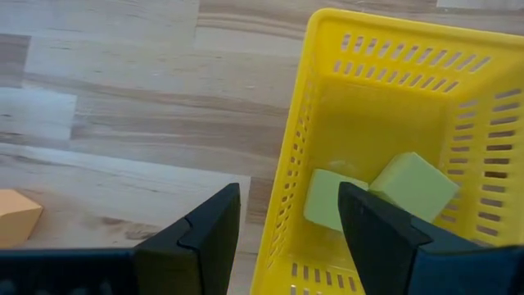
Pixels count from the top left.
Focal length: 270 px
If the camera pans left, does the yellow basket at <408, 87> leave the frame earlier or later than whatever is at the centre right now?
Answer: earlier
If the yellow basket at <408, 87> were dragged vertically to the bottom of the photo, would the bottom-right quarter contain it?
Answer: yes
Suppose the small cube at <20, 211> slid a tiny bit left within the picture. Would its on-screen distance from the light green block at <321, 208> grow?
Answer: yes
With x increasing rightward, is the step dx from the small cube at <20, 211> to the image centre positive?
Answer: yes
